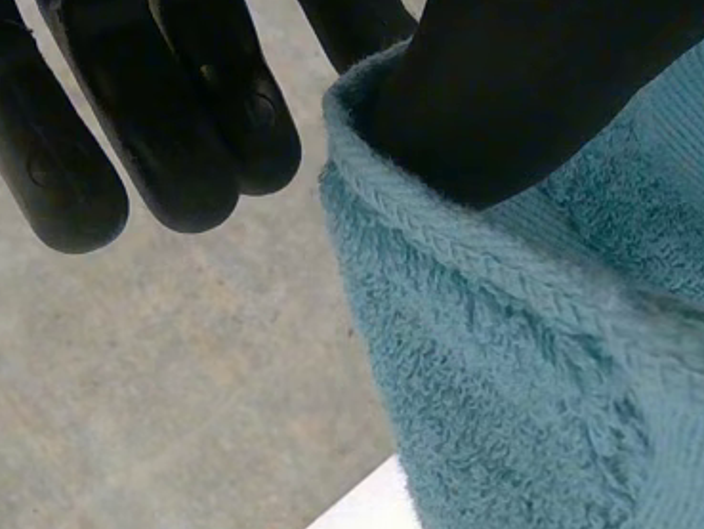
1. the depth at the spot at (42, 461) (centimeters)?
59.2cm
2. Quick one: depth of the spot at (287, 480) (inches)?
24.5in
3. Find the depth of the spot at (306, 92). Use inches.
24.8in
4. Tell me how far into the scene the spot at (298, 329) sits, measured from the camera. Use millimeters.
625mm
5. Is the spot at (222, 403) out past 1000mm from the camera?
no
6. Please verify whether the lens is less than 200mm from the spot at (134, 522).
no
